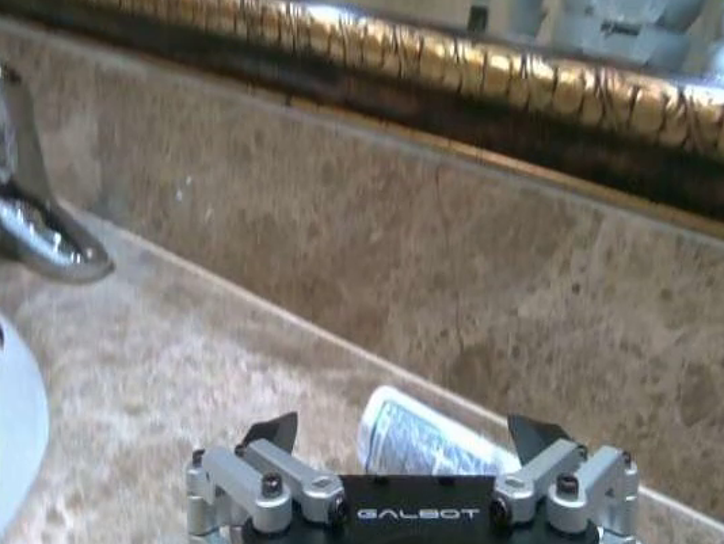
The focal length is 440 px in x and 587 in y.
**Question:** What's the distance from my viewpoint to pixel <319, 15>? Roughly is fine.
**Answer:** 29 centimetres

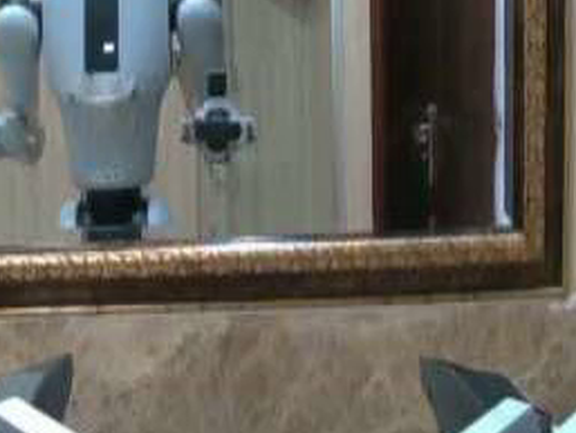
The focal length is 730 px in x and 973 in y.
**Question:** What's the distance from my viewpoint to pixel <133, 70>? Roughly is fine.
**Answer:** 116 centimetres

